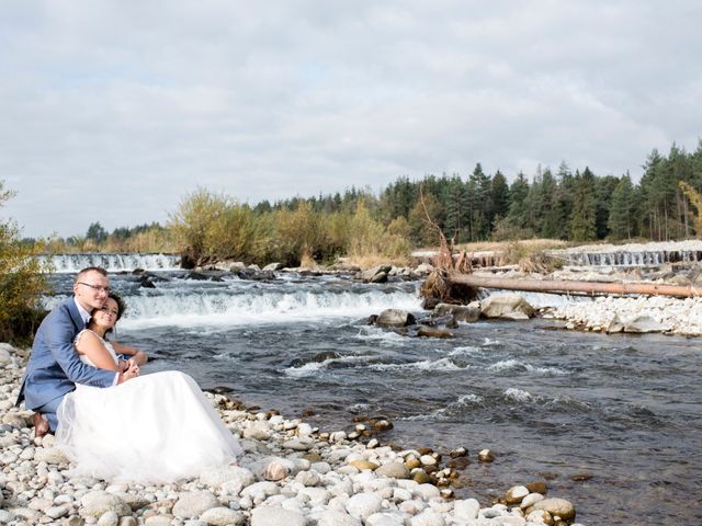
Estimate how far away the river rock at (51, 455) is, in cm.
396.1
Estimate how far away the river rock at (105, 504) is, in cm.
325.0
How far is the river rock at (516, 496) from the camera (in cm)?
420.3
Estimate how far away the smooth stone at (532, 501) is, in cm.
408.2
